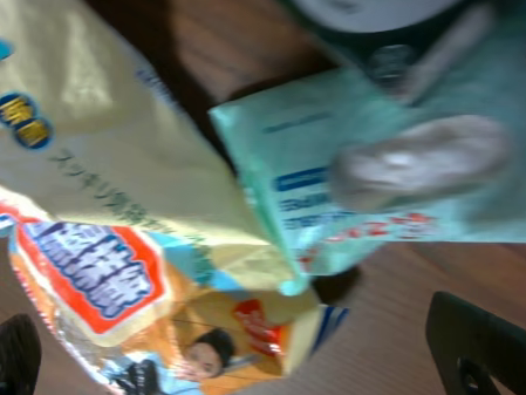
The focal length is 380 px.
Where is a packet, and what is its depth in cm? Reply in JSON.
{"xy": [35, 128], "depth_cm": 11.8}
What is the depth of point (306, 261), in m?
0.124
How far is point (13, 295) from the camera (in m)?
0.247
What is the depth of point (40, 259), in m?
0.150
